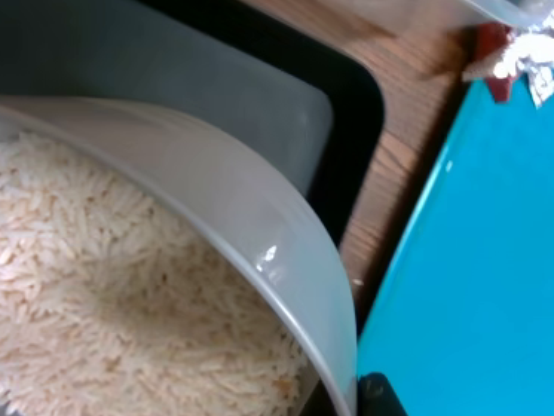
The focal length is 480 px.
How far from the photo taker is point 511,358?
31.4 cm

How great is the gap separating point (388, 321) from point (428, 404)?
2.74 inches

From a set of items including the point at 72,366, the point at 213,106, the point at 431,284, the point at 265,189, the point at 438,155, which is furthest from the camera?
the point at 431,284

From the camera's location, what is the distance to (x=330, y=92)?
0.247 metres

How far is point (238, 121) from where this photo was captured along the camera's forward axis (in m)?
0.244

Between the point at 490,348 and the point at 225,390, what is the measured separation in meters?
0.247

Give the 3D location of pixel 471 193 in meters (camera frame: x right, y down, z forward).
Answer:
(0.121, -0.009, 0.287)

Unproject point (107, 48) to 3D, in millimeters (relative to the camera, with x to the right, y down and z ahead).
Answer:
(-72, -69, 226)

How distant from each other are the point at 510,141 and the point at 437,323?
4.90 inches

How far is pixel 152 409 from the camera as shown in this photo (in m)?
0.130

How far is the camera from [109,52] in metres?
0.226

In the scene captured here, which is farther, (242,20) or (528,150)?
(528,150)

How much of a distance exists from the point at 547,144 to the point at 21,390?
0.306m

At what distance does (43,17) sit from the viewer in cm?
21.8

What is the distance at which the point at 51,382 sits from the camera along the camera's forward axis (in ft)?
0.429

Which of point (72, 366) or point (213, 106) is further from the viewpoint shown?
point (213, 106)

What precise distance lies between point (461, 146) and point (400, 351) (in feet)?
0.431

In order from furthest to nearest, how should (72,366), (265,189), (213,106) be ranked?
(213,106), (72,366), (265,189)

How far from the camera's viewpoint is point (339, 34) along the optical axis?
0.254 metres

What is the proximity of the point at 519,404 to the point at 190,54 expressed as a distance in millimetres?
314

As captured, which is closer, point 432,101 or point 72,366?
point 72,366

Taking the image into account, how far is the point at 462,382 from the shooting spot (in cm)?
30.5

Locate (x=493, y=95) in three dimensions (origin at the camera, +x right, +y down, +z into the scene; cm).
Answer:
(12.4, -6.5, 26.4)
